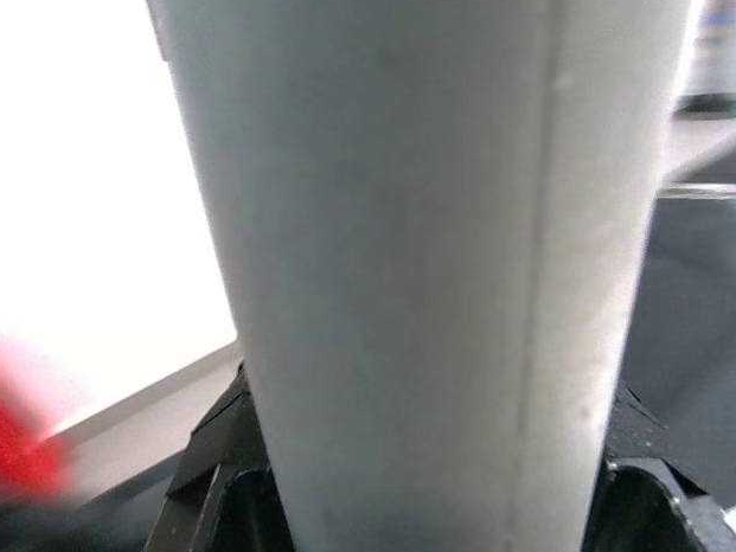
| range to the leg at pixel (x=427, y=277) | 42 mm |
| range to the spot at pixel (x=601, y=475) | 62 mm |
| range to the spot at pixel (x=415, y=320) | 44 mm |
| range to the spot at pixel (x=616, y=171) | 41 mm |
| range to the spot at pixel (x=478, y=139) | 37 mm |
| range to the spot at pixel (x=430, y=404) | 48 mm |
